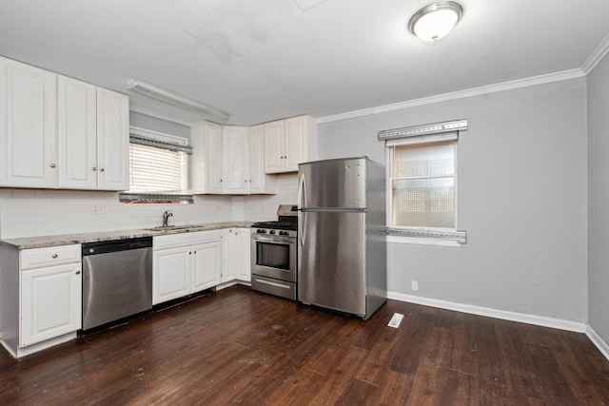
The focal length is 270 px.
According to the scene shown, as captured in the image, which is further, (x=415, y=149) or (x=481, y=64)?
(x=415, y=149)

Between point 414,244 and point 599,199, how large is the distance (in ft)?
5.33

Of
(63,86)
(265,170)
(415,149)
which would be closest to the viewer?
(63,86)

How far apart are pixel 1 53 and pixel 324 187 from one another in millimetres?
3008

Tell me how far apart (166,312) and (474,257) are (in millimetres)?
3472

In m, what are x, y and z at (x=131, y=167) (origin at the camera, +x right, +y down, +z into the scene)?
(-2.18, -0.44, 3.47)

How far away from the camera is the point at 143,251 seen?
291 cm

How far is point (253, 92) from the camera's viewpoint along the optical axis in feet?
9.98

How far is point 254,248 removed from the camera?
3.83 m

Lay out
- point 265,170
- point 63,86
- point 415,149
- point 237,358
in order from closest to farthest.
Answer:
point 237,358, point 63,86, point 415,149, point 265,170

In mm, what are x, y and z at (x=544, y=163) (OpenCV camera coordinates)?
(2367, -394, 2707)

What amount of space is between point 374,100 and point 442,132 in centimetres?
87

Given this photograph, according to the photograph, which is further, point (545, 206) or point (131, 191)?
point (131, 191)

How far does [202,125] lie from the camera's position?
3977mm

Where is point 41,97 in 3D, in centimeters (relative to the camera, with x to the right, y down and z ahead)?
(-235, -94, 245)

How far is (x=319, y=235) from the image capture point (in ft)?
10.4

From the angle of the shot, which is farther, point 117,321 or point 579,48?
point 117,321

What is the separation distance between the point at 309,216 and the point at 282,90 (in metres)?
1.43

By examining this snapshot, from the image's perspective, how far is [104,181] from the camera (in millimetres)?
2881

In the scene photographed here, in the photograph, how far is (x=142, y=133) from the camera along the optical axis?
11.6 feet

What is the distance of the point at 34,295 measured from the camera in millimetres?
2211

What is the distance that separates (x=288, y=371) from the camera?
2.02 metres

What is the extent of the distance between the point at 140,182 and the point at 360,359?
10.7 feet
